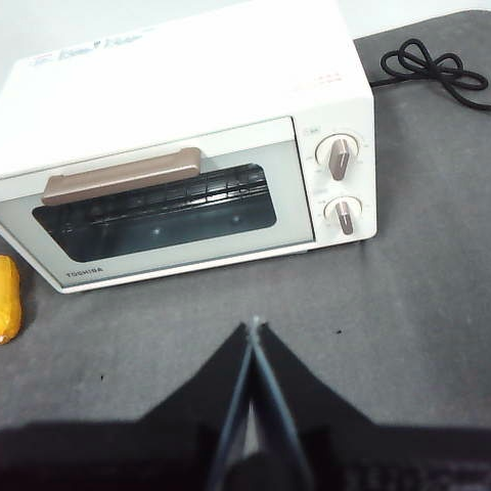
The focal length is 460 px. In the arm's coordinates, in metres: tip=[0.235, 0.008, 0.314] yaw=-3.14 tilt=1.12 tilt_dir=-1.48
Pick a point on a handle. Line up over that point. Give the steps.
Handle: at (177, 166)
Where the gripper would land: below the image
Gap right in the image ≈ -0.082 m
Gap up in the image ≈ 0.220 m
Image right, in the arm's axes = (cos(yaw), sin(yaw)) = (cos(-3.14), sin(-3.14)) = (-1.000, -0.002)
Image up, in the arm's axes = (-sin(yaw), cos(yaw)) = (0.002, -1.000)
Move = gap right · image right + gap up · image up = -0.082 · (-1.000, -0.002) + 0.220 · (0.002, -1.000) = (0.082, -0.220) m
Target = tip + move = (0.235, 0.008) + (0.082, -0.220) = (0.317, -0.212) m
Distance to move = √(0.082² + (-0.220)²) = 0.235 m
Already lined up (within 0.02 m)? 0.235 ≥ 0.02, so no
